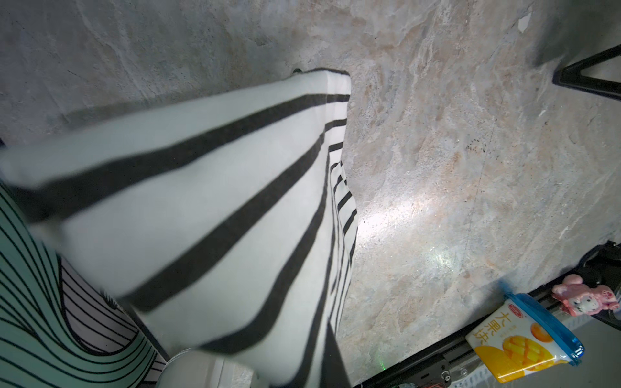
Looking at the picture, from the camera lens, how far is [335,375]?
6.2cm

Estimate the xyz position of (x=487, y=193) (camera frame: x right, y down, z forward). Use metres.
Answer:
(0.262, -0.007, 0.314)

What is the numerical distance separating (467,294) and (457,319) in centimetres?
4.5

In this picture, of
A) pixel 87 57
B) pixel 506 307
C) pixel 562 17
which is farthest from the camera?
pixel 506 307

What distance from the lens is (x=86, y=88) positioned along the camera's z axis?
0.20 metres

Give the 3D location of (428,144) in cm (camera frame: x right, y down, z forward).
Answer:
(15.5, -6.4, 27.8)

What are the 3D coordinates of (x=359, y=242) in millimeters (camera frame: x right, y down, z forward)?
(71, 55, 294)

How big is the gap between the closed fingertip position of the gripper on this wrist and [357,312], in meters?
0.26

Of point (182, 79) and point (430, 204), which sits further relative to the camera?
point (430, 204)

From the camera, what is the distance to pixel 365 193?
0.28 m

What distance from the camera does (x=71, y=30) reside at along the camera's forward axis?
7.37 inches

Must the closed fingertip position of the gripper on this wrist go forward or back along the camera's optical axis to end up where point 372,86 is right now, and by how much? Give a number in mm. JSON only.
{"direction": "forward", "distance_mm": 152}

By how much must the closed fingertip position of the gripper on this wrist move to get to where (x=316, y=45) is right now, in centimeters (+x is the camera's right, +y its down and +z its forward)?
(1.1, -20.0, 13.2)

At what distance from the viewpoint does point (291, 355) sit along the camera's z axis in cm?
6.9

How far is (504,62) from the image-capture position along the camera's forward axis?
0.27m

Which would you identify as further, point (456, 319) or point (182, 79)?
point (456, 319)

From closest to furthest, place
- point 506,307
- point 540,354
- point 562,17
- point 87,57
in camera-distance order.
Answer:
1. point 87,57
2. point 562,17
3. point 540,354
4. point 506,307

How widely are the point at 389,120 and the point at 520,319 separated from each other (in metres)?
0.35

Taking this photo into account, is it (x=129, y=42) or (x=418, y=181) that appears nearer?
(x=129, y=42)

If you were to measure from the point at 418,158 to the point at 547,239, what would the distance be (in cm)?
29.1

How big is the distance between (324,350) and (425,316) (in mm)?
364

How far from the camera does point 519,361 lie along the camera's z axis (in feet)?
1.04

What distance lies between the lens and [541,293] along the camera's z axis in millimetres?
391

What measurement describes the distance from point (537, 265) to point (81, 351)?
25.88 inches

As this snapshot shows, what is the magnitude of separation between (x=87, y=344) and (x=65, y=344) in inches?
0.89

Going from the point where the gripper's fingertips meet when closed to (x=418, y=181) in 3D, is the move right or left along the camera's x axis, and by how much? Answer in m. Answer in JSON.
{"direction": "right", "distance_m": 0.149}

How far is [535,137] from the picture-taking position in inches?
12.04
